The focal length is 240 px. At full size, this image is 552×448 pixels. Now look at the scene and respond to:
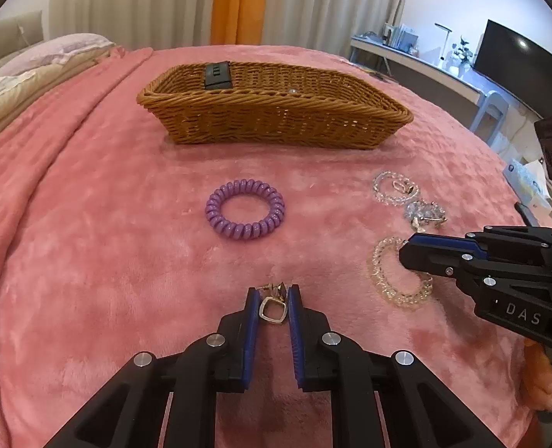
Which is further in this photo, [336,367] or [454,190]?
[454,190]

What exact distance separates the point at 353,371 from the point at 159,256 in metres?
0.119

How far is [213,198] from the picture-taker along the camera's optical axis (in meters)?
0.162

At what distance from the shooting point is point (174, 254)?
13.2cm

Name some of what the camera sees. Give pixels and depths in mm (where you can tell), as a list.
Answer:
- pink blanket [82,231]: 130 mm
- wicker basket [275,123]: 210 mm
- small gold earring [272,308]: 117 mm
- purple spiral hair tie [245,209]

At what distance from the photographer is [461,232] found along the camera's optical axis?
0.600ft

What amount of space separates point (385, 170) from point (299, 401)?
0.743ft

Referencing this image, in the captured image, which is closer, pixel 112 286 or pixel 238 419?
pixel 238 419

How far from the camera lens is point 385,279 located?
137mm

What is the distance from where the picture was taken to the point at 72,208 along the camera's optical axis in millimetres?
142

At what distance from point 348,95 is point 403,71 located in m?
2.014

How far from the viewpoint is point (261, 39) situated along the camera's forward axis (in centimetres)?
153.1

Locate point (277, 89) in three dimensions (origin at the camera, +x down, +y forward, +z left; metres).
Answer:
(-0.204, 0.319, -0.003)

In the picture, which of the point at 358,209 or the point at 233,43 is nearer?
the point at 358,209

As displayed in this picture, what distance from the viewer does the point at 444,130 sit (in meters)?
0.431

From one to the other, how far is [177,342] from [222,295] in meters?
0.035

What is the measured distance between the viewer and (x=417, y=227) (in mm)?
172

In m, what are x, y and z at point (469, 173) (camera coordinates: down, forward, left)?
(-0.090, 0.292, -0.322)
